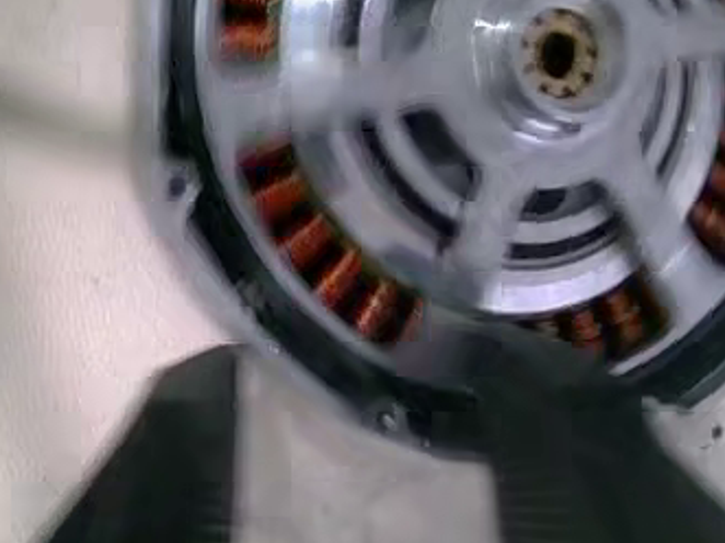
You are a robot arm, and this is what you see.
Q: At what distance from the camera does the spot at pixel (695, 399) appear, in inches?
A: ~5.0 in
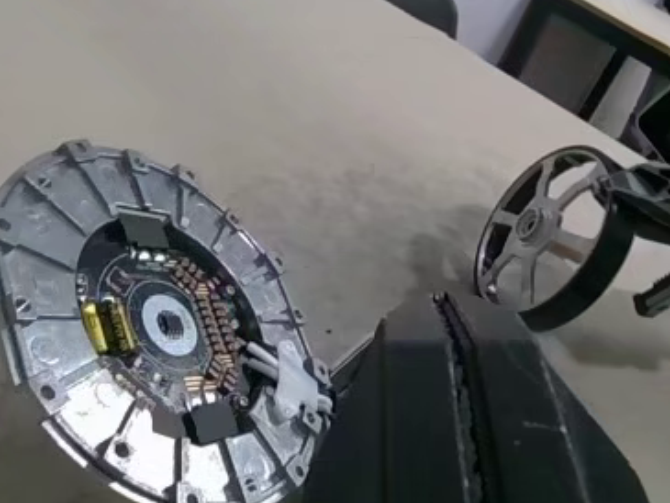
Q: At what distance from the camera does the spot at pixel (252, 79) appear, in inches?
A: ~17.2 in
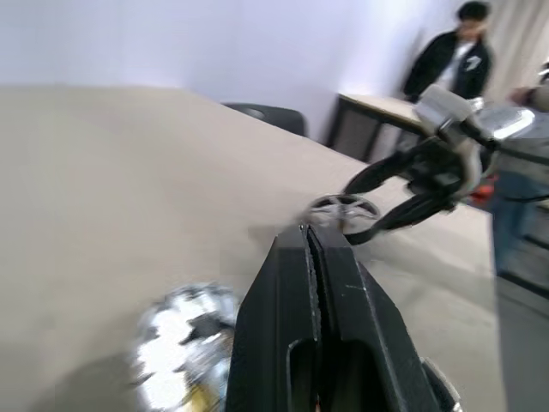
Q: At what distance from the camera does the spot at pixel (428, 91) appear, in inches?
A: ~10.9 in
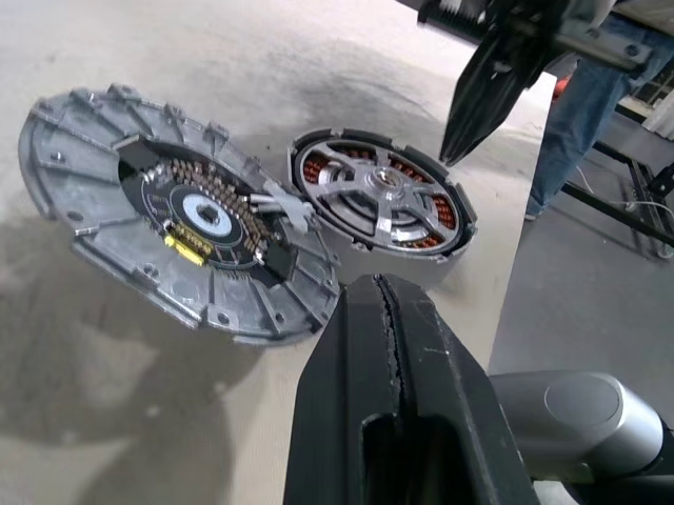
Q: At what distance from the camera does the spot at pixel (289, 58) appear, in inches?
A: ~14.3 in
